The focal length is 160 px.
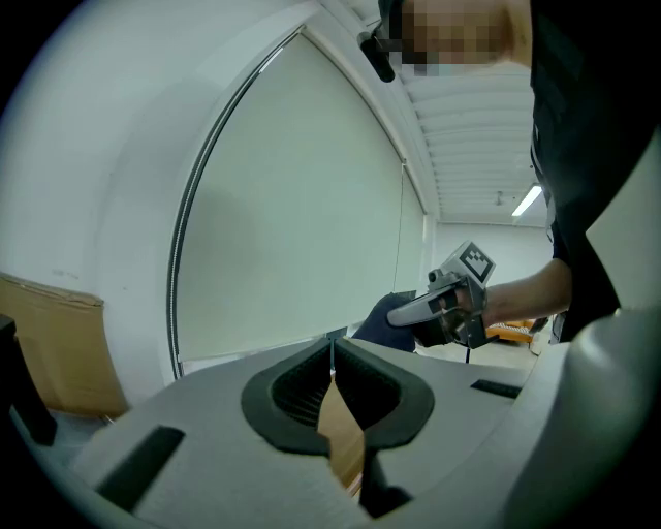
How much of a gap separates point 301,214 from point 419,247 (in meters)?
1.99

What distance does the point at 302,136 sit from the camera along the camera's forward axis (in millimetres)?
571

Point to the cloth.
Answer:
(384, 313)

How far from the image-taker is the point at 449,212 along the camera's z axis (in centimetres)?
274.8

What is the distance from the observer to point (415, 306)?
193 mm

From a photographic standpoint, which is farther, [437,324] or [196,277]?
[196,277]

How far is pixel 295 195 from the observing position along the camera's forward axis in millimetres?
593

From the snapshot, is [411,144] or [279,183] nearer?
[279,183]

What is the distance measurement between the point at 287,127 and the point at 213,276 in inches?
25.21

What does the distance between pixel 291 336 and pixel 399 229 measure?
131.3cm

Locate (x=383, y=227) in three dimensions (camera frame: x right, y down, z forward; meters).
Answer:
(0.415, -0.281, 1.175)

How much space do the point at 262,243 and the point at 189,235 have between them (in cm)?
23.4

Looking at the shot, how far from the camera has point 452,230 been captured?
116.13 inches

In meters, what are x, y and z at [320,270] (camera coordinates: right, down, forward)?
(-0.048, 0.032, 0.727)

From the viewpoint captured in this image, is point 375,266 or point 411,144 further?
point 411,144

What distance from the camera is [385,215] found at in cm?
118.9

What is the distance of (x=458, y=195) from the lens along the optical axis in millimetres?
2238

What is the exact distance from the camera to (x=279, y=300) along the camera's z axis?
58.1 centimetres
